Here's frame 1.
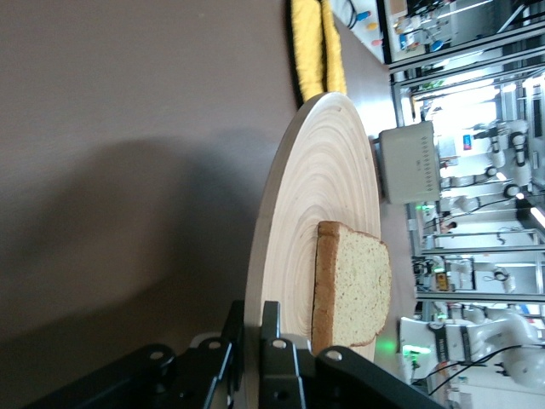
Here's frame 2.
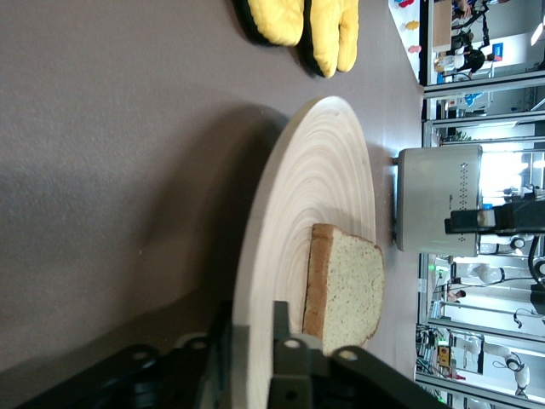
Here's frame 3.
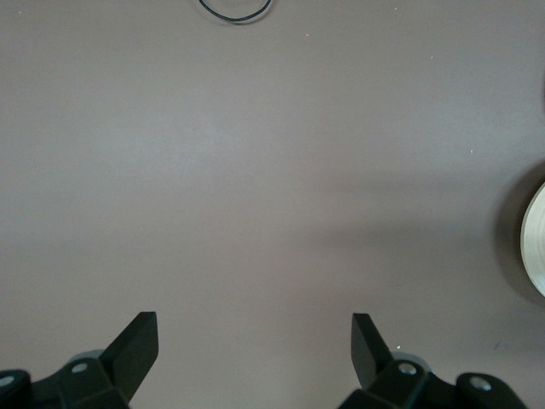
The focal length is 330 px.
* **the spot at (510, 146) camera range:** 58.5 cm
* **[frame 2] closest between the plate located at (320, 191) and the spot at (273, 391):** the spot at (273, 391)
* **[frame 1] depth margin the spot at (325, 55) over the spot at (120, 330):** 39.0 cm
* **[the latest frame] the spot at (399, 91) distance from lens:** 58.1 cm
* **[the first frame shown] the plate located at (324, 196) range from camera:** 27.8 cm
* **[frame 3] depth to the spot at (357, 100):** 58.7 cm
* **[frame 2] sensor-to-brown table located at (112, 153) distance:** 13.9 cm
